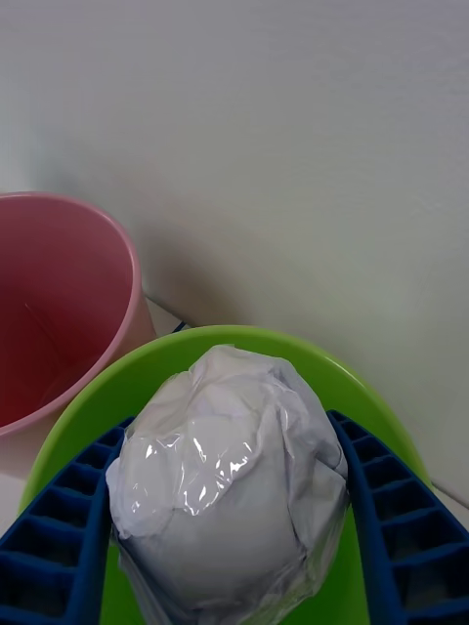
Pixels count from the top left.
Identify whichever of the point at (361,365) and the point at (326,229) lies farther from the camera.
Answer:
the point at (361,365)
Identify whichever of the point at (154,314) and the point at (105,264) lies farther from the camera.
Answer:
the point at (154,314)
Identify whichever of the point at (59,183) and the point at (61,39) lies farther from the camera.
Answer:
the point at (59,183)
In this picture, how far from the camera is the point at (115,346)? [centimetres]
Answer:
approx. 19.2 cm
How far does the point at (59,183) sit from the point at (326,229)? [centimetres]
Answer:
approx. 32.3 cm
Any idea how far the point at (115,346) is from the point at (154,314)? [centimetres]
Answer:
approx. 27.5 cm
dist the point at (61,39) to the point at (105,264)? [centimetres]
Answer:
approx. 16.5 cm
